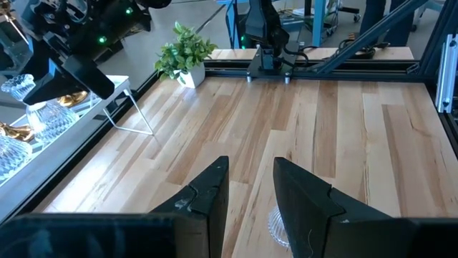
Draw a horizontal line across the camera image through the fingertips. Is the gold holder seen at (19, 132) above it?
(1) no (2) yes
2
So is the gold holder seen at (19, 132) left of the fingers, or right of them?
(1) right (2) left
2
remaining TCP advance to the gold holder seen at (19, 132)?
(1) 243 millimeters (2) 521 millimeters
1
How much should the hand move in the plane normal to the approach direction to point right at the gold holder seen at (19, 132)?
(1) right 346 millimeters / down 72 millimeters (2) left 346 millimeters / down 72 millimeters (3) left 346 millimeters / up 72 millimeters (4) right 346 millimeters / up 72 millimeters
2
